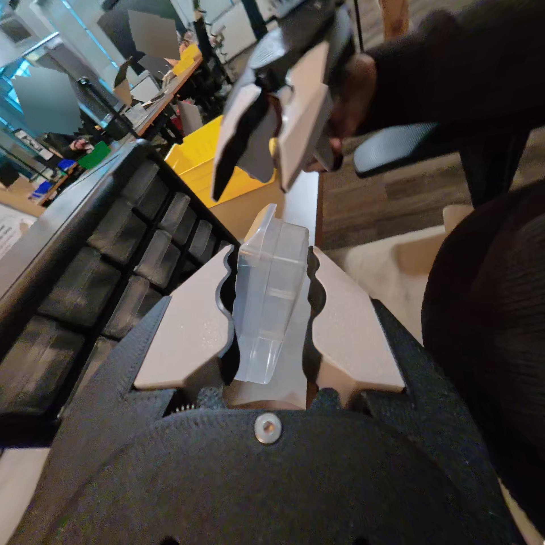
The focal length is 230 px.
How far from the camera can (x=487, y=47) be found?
0.201 metres

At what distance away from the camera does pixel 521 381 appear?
0.527 ft

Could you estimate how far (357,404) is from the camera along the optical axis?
0.064 m

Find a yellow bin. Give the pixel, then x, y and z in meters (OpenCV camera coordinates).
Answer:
(203,165), at (-0.134, -0.209, 0.446)

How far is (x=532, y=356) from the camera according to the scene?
15.7 centimetres

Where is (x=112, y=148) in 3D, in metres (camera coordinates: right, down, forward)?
(-1.662, -1.290, 2.375)

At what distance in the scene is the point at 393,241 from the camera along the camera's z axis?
380mm

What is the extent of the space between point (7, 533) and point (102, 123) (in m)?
1.431

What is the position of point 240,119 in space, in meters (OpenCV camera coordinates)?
(-0.024, -0.116, 0.174)

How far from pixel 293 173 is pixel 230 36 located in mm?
6892

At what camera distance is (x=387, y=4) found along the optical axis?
1.865 m

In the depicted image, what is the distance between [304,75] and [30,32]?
8101mm

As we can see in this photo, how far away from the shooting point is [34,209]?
38.5cm

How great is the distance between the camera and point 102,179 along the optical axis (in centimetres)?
20.5

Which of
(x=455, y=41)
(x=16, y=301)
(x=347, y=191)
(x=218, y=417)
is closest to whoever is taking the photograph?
(x=218, y=417)

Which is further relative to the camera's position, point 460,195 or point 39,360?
point 460,195

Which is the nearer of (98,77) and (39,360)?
(39,360)

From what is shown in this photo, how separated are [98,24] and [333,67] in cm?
693.9
